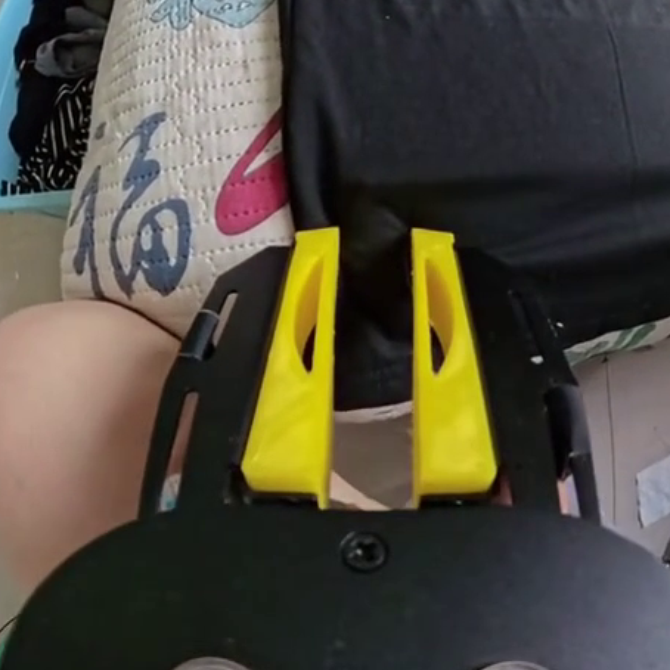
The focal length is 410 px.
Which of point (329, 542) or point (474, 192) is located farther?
point (474, 192)

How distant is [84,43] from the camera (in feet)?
1.575

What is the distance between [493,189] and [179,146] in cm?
15.4

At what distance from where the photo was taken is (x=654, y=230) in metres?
0.170

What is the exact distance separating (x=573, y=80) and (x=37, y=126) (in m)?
0.727

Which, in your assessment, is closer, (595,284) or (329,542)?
(329,542)

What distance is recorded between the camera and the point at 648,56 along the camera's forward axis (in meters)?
0.156

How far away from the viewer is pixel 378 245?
17.4cm

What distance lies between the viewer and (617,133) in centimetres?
16.1

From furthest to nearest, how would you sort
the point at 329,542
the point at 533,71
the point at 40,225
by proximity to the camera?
the point at 40,225 > the point at 533,71 > the point at 329,542

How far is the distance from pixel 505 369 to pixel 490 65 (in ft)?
0.548

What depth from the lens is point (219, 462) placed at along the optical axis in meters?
0.071

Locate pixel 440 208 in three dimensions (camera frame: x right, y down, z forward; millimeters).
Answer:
(46, -54, 171)

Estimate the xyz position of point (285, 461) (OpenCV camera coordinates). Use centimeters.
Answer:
(-0.9, 2.2, 7.1)

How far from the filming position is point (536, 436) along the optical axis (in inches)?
2.72

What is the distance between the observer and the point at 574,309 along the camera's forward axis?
19.2 cm

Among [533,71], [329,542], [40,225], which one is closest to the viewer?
[329,542]

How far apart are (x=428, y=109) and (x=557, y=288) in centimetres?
10.8

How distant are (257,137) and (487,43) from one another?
0.128m

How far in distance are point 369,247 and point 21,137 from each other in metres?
0.698

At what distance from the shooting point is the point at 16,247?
0.725m

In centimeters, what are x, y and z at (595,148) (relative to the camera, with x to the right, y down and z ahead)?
(12.9, -8.6, 16.3)
